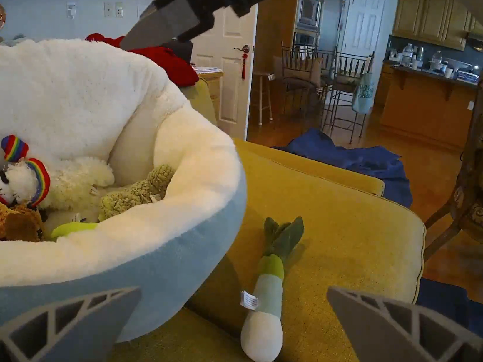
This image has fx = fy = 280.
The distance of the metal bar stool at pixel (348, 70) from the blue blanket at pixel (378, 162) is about 1260 millimetres.
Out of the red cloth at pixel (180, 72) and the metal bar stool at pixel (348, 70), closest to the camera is the red cloth.
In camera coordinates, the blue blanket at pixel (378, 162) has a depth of 2635 millimetres.
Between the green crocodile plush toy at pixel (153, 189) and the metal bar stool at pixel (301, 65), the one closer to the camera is the green crocodile plush toy.
